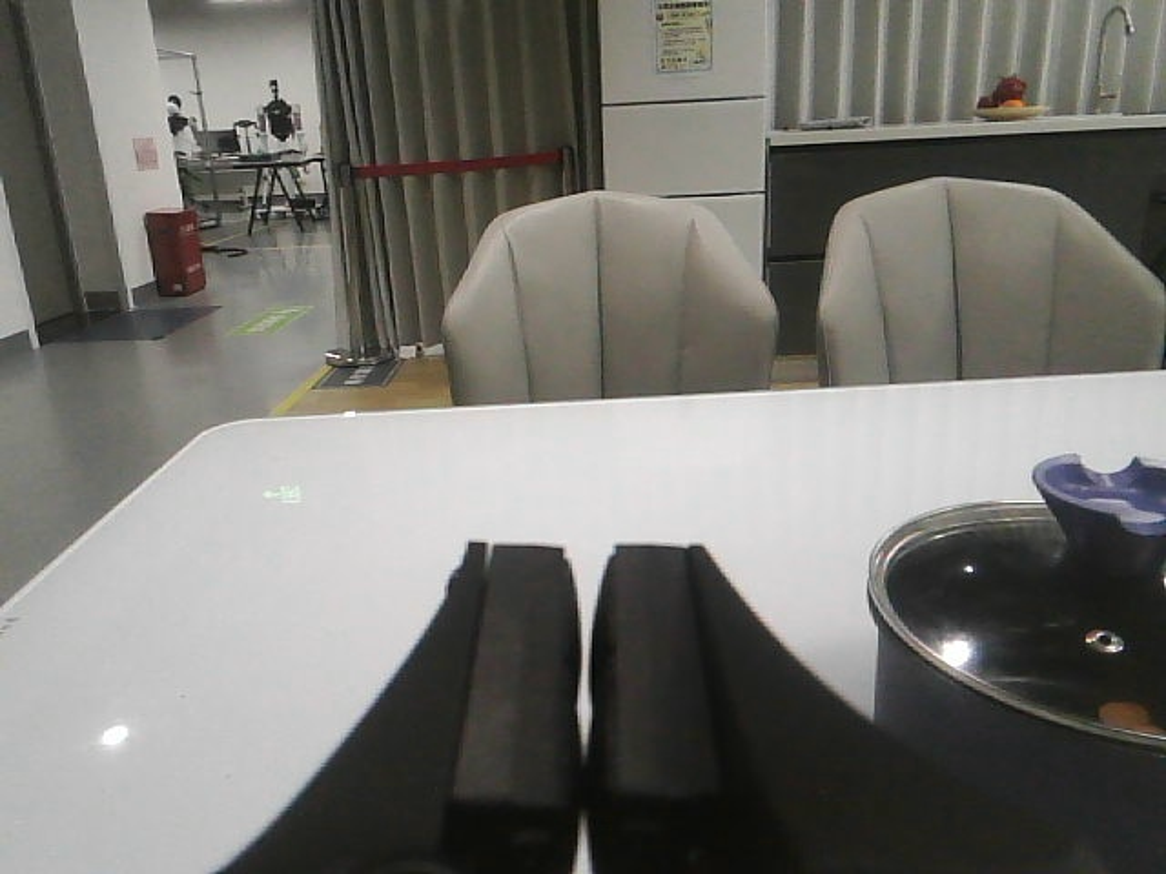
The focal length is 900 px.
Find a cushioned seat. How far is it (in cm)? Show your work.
Location: (596, 292)
Edge pixels: (449, 303), (763, 285)
Size in the image = √((763 - 449)² + (303 - 285)²) = 315 px
True size ≈ 42.0 cm
Depth = focal length × true size / size in the image = 900 × 42.0 / 315 = 120.0 cm
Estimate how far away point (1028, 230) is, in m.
1.26
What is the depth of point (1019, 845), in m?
0.07
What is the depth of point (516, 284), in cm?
123.2
